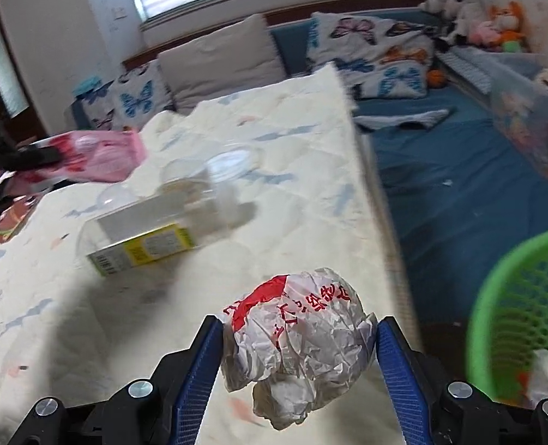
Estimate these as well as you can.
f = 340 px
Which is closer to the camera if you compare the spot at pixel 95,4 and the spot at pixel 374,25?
spot at pixel 374,25
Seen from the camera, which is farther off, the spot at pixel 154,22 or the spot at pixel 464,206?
spot at pixel 154,22
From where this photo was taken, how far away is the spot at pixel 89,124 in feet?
5.8
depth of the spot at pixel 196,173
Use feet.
1.1
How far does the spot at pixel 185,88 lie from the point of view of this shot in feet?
5.3
